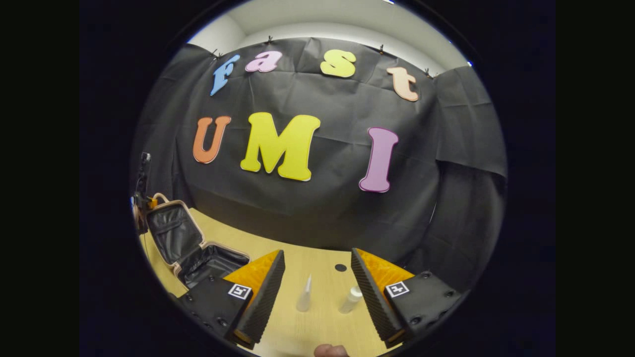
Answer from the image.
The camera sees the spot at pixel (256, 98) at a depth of 65.8 cm.
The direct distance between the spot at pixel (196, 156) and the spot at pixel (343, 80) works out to 94.7 cm.
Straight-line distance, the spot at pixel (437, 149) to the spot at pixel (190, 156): 146.4 cm.
